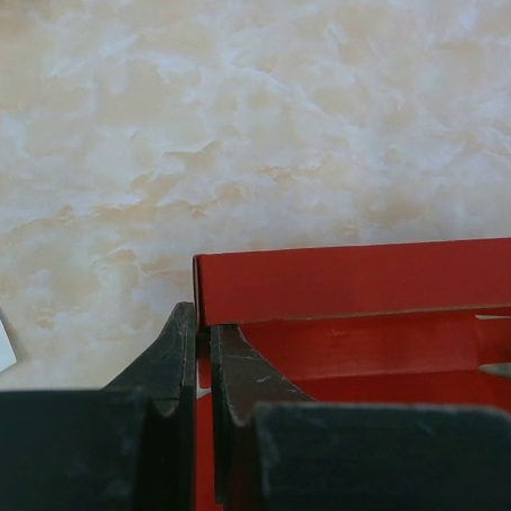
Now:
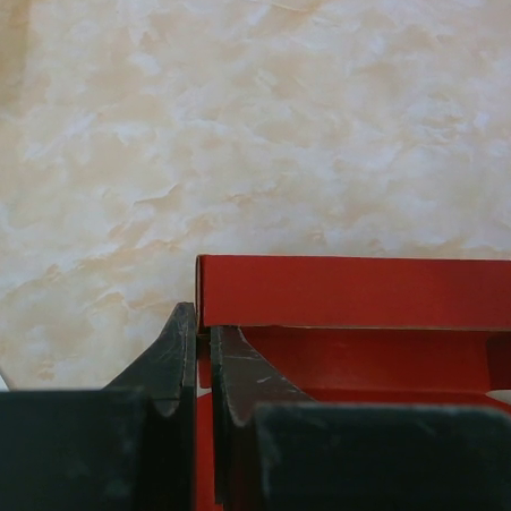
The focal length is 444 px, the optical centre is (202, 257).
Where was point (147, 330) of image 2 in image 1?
[156, 297]
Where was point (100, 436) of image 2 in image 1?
on the gripper
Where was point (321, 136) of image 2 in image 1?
[380, 117]
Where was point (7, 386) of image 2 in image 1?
[5, 329]
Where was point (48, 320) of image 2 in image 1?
[54, 265]
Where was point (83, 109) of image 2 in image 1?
[123, 26]
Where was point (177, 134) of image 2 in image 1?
[224, 80]
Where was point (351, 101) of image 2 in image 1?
[423, 82]
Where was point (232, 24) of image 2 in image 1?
out of view
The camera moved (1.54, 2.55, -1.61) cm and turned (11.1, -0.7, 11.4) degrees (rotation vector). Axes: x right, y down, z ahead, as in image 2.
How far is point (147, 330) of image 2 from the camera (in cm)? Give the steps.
In image 1: (156, 297)
Lens distortion: small
Corrected for the turn = (156, 297) rotated by (-11.1, 0.7, -11.4) degrees = (178, 394)
Disparity in y = 394 - 330 = 64 px
Pixels from centre = 394 - 257 = 137 px
Depth = (focal length * move down - pixels from centre * move ahead) / disparity = (444 * 2.55 - 137 * (-1.61)) / 64 = (1132.2 - (-220.57)) / 64 = 1352.77 / 64 = 21.1 cm
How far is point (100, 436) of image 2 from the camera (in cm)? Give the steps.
In image 1: it moves with the camera, so can't triangulate
Depth ~ 3.2 cm
